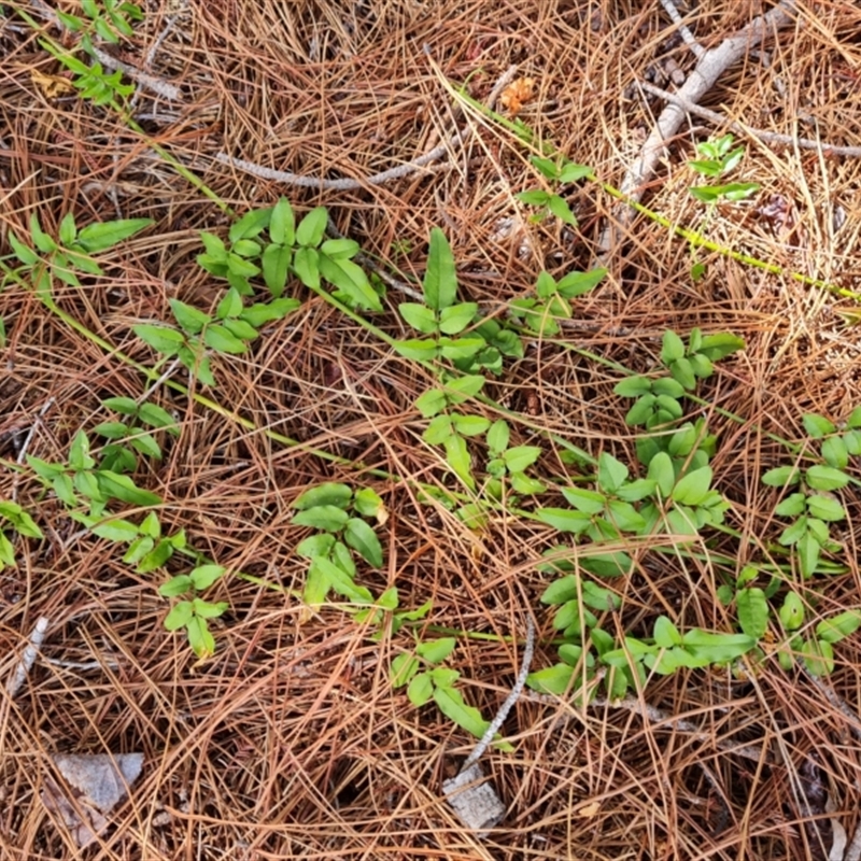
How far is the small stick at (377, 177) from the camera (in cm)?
63.5
